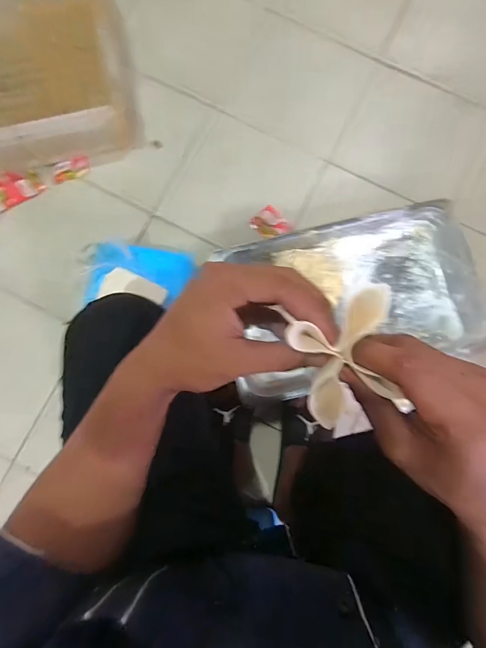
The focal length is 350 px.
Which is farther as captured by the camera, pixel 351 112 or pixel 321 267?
pixel 351 112

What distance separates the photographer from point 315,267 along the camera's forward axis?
737 mm

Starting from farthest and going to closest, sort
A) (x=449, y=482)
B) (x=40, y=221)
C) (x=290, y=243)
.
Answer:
1. (x=40, y=221)
2. (x=290, y=243)
3. (x=449, y=482)

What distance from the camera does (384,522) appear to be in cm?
49.7

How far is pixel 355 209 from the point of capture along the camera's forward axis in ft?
2.67

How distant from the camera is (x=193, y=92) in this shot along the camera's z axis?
871 millimetres

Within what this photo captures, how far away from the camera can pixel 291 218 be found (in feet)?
2.60

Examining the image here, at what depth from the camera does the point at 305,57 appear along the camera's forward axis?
2.917ft

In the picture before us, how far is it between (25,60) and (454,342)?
51.72 inches

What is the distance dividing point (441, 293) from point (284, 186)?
1.404ft

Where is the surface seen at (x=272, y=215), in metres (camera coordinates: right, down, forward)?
(0.068, -0.246, 0.791)

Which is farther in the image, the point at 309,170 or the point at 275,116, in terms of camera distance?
the point at 275,116

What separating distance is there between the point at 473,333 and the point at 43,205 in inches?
39.01

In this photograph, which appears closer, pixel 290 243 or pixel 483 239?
pixel 290 243

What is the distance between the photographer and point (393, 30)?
34.39 inches

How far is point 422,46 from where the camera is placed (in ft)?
2.81

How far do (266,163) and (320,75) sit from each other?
305 mm

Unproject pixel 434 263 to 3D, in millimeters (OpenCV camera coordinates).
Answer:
(431, -135, 782)

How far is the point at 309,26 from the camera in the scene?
0.89 m

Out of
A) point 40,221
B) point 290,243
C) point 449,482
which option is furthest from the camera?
point 40,221

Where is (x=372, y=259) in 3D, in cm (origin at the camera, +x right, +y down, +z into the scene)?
(29.6, -14.8, 79.7)

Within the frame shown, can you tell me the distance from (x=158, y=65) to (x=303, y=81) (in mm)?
362

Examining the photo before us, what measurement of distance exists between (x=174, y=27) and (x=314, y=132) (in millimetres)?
426
